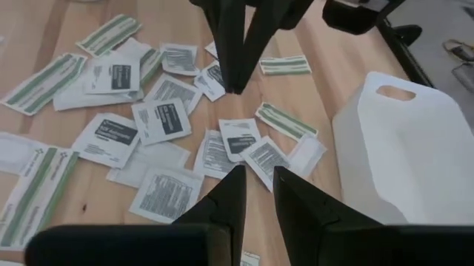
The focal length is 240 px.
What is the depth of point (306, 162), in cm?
29.3
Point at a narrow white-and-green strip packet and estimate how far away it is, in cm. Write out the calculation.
Pixel: (27, 99)
Edge pixels: (15, 109), (78, 55)
Apparent size = √((78 - 15)² + (109 - 55)²) = 83 px
Actual size ≈ 8.5 cm
Depth = focal length × actual size / apparent size = 240 × 8.5 / 83 = 24.6 cm
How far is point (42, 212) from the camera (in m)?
0.196
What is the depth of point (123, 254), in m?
0.037
